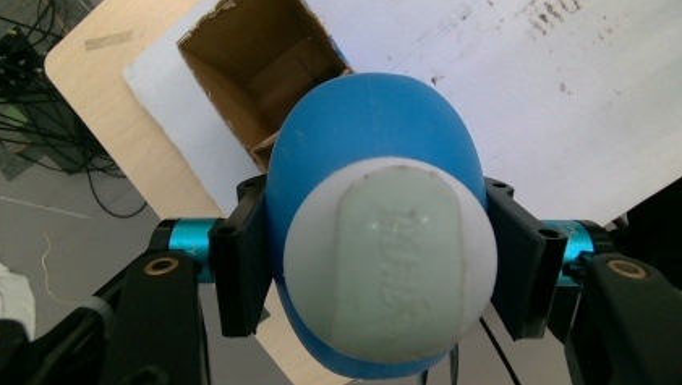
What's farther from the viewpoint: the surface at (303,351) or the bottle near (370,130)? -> the surface at (303,351)
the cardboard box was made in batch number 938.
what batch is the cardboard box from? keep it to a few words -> batch number 938
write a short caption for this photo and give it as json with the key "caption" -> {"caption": "a black gripper holding a rounded blue object with a white top above a table"}
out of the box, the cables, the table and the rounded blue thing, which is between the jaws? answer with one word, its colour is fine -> blue
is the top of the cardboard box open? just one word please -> yes
